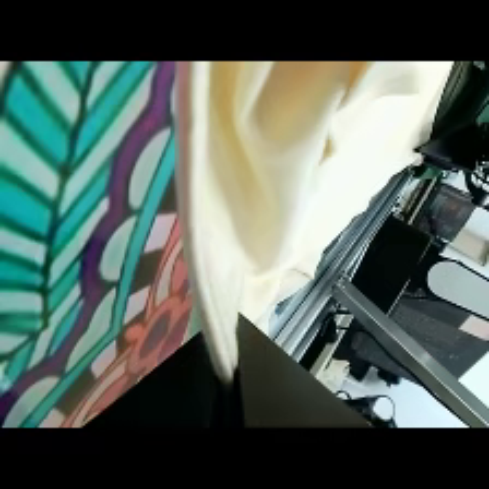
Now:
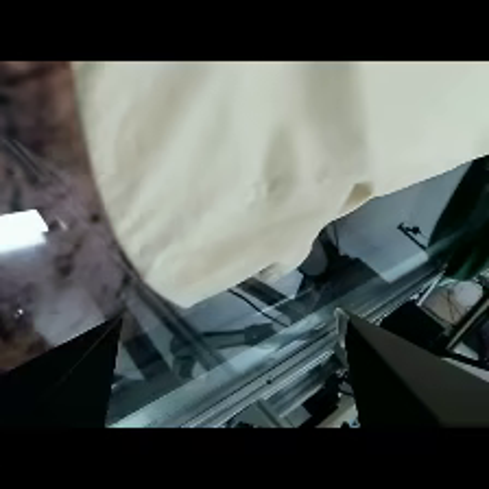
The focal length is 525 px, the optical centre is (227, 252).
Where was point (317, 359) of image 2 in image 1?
[319, 308]
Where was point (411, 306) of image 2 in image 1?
[397, 219]
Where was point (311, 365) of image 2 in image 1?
[316, 314]
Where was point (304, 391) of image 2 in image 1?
[309, 338]
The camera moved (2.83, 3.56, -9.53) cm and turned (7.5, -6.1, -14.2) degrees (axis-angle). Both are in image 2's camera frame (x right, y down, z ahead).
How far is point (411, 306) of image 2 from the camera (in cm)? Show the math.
Match in image 1: (397, 219)
Lens distortion: small
Without the rotation = (397, 219) rotated by (-7.5, 6.1, 14.2) degrees = (456, 339)
Shift in x = 456 - 411 = 45 px
Pixels from centre = 456 - 227 = 229 px
Depth = (focal length · move right - pixels from centre · move ahead) / shift = (525 · 2.83 - 229 · (-9.53)) / 45 = (1485.75 - (-2182.37)) / 45 = 3668.12 / 45 = 81.5 cm
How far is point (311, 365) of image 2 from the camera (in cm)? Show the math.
Match in image 1: (316, 314)
Lens distortion: small
Without the rotation = (316, 314) rotated by (-7.5, 6.1, 14.2) degrees = (350, 415)
Shift in y = 415 - 365 = 50 px
Pixels from centre = 415 - 252 = 163 px
Depth = (focal length · move down - pixels from centre · move ahead) / shift = (525 · 3.56 - 163 · (-9.53)) / 50 = (1869 - (-1553.39)) / 50 = 3422.39 / 50 = 68.4 cm
